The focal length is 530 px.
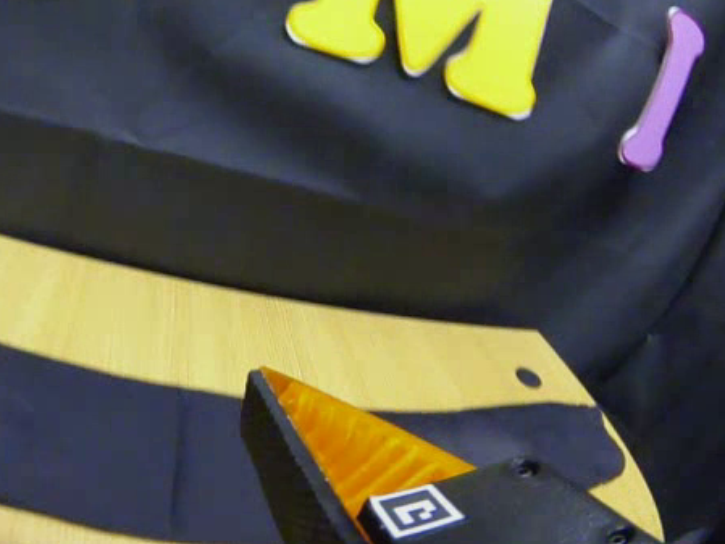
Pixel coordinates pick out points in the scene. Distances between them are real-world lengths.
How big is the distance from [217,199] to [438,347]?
421 mm

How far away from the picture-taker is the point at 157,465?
1.164 ft

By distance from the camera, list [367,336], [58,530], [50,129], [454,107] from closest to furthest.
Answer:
1. [58,530]
2. [50,129]
3. [454,107]
4. [367,336]

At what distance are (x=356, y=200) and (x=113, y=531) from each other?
0.475 meters

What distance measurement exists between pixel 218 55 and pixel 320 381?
413 mm

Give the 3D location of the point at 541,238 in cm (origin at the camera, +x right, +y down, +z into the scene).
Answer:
(30.1, -4.6, 82.1)

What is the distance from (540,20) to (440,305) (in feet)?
1.585

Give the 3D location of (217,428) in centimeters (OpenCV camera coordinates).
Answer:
(-11.3, 15.8, 42.5)

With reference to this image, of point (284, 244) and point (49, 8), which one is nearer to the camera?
point (49, 8)

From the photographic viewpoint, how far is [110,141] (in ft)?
1.530

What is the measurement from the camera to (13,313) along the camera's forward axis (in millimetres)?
406

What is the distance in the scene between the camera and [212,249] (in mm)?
598

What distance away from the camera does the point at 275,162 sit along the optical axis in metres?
0.557

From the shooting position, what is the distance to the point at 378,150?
598 millimetres

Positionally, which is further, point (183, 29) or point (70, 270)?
point (70, 270)

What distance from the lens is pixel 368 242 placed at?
67.5 cm

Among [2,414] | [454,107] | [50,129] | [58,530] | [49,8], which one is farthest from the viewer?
[454,107]

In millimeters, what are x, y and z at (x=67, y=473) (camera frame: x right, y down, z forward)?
(-185, 174, 301)

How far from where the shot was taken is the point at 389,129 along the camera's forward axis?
589 millimetres

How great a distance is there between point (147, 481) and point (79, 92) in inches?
16.61

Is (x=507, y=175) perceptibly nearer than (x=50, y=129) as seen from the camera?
No

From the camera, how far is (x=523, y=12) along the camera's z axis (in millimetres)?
582

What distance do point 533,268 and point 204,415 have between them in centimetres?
61.9
